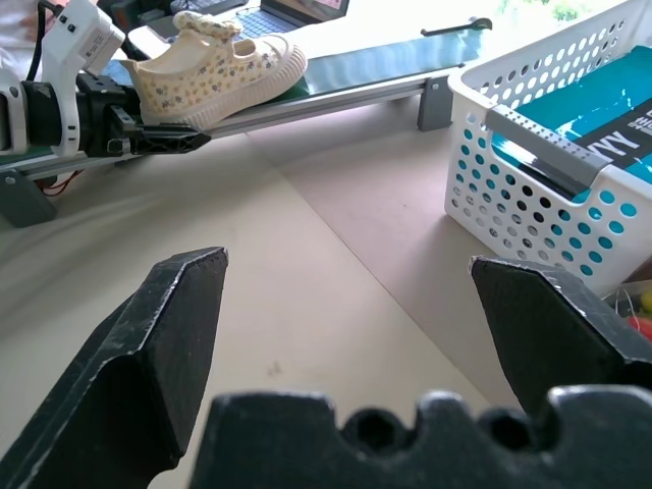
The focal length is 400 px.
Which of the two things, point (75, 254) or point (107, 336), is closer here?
point (107, 336)

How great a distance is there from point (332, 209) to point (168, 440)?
1.127ft

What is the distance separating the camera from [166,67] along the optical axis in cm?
34.6

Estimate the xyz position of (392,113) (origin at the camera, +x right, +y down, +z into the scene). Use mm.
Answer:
(88, -165, 505)

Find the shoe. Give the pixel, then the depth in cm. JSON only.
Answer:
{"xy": [214, 62], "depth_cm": 35.6}

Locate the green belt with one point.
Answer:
(346, 75)

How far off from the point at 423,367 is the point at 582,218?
0.461ft

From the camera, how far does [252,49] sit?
1.241ft

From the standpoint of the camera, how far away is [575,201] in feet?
0.845

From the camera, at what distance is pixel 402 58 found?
460 mm

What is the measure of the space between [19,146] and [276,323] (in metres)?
0.228

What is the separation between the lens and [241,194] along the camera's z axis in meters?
0.421

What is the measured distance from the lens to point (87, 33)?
0.929ft

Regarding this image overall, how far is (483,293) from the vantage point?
3.81 inches

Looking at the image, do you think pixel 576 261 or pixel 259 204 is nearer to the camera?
pixel 576 261

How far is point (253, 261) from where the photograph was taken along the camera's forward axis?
1.189ft

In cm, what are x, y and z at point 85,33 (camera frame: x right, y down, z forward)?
(-17.0, -15.1, 28.3)

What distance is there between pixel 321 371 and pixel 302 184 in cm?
20.9
